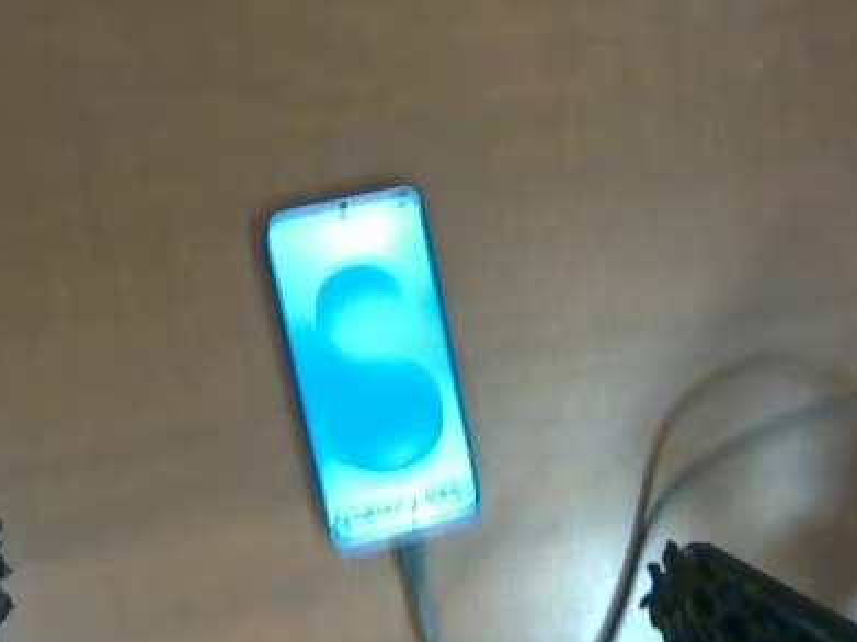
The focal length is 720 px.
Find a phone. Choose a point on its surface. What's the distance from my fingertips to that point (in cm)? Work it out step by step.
Where the fingertips would meet: at (336, 575), depth ≈ 9.5 cm
Phone: at (349, 244), depth ≈ 32.0 cm
Forward = object depth - fingertip depth = 32.0 - 9.5 = 22.5 cm
Right of the fingertips ≈ 0.4 cm
Down from the fingertips ≈ -6.9 cm
Distance = sqrt(forward^2 + right^2 + down^2) = sqrt(22.5^2 + 0.4^2 + (-6.9)^2) = 23.5 cm
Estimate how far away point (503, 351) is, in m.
0.345
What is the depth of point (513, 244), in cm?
34.3
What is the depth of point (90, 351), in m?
0.312
